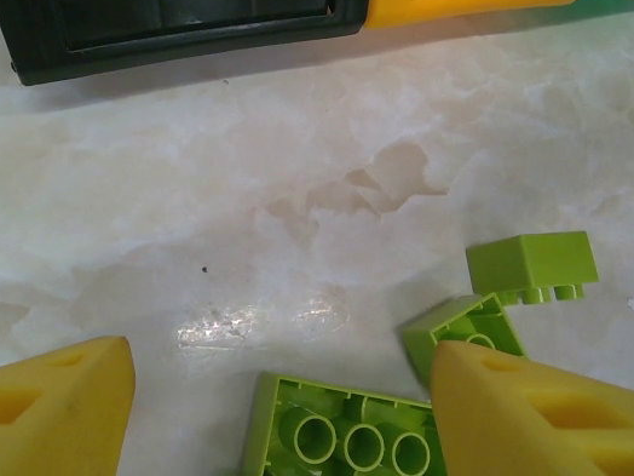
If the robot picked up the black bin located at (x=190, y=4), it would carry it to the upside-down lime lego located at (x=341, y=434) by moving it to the right in the frame.
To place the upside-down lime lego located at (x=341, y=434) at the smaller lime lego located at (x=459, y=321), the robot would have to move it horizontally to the right in the image.
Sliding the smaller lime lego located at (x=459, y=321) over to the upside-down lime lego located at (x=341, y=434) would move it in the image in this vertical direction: down.
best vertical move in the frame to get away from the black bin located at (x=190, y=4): down
